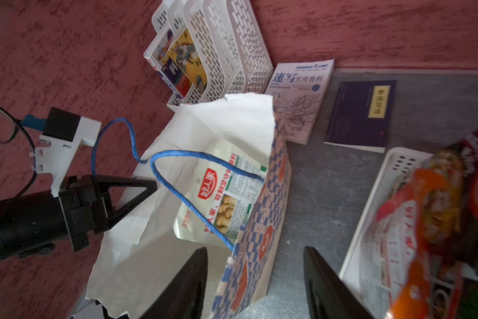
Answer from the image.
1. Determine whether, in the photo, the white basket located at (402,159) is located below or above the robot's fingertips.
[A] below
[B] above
B
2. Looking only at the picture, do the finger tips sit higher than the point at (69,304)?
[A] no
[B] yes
B
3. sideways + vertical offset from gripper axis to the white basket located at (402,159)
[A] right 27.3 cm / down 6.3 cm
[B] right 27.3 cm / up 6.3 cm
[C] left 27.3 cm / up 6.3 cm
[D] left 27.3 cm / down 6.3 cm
A
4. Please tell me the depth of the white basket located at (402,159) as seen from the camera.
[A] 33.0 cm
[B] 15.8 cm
A
